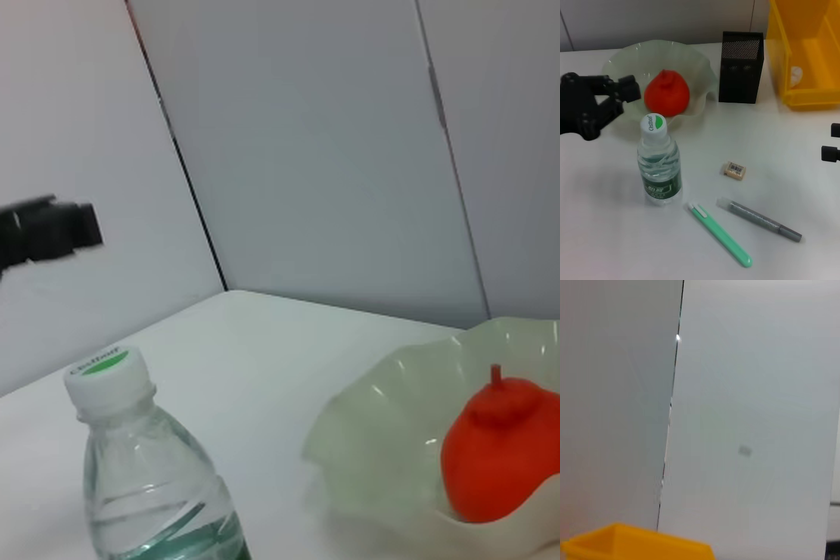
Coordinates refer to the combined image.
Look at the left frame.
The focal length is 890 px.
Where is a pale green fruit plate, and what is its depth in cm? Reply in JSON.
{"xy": [375, 439], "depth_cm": 54.7}
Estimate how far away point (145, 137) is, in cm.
97.8
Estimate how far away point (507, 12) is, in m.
0.603
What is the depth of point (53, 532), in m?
0.622
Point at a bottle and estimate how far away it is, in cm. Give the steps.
Position in the image: (183, 559)
Opposite edges: (93, 547), (231, 500)
Apparent span = sqrt((231 - 93)^2 + (547 - 500)^2) = 146 px
Actual span: about 5.9 cm
Depth = focal length * actual span / apparent span = 890 * 5.9 / 146 = 36.0 cm
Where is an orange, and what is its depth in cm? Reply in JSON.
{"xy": [521, 445], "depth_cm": 45.4}
